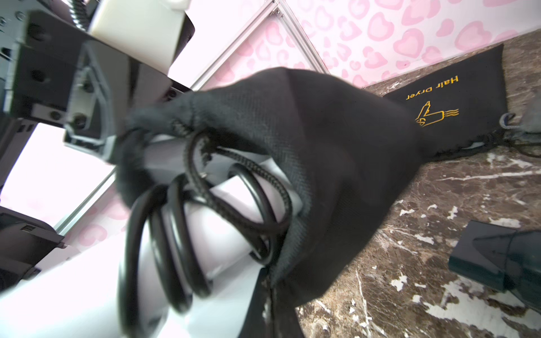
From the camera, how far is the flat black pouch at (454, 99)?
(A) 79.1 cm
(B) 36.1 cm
(B) 36.1 cm
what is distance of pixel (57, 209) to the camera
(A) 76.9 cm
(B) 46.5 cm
(B) 46.5 cm
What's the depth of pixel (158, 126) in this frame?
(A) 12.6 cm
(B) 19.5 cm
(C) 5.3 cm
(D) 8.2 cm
(D) 8.2 cm
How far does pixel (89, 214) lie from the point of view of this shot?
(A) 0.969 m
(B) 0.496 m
(B) 0.496 m
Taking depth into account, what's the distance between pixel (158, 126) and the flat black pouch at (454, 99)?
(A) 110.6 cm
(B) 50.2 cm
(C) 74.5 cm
(B) 50.2 cm
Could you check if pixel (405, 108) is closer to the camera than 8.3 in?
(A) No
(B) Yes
(A) No
